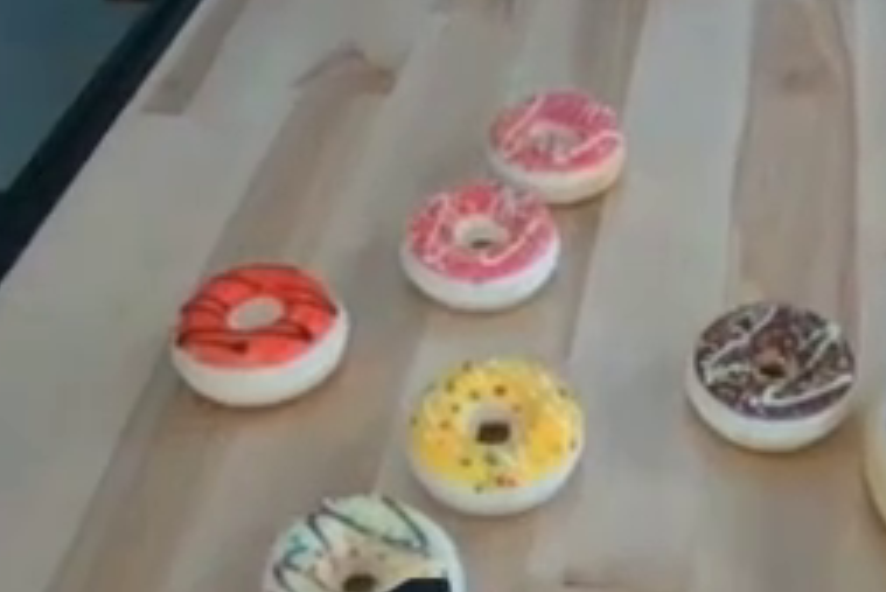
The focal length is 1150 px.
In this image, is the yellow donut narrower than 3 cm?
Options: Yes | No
No
